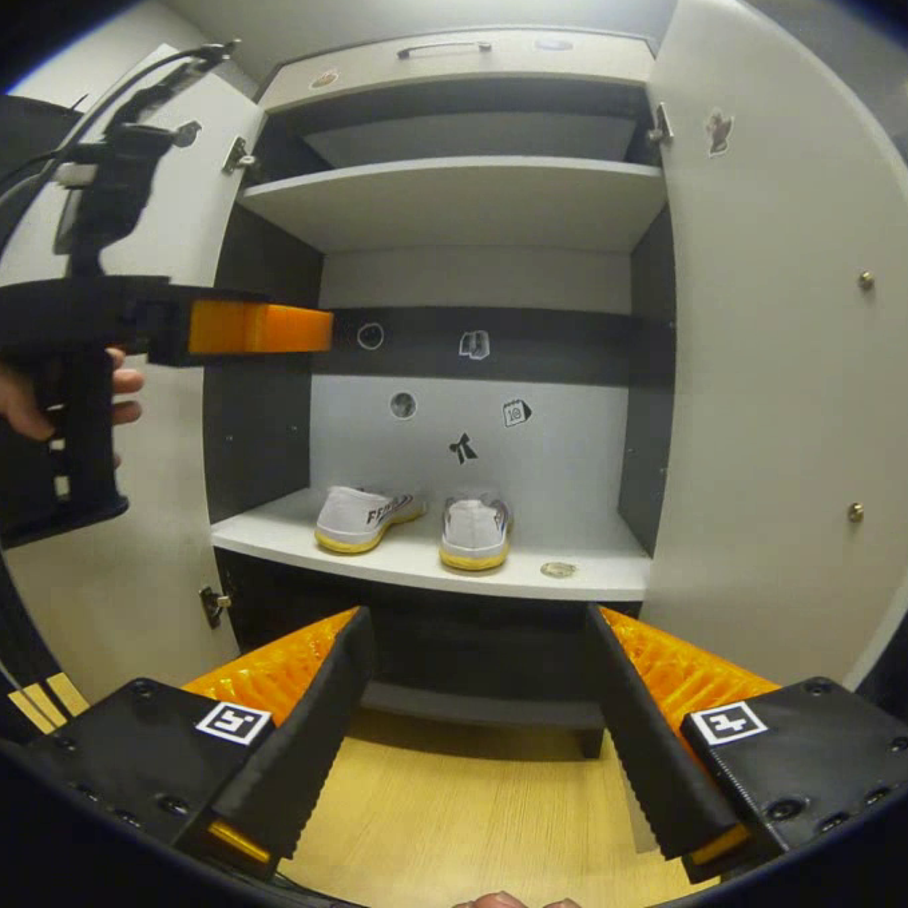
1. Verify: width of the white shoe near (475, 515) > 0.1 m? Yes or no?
No.
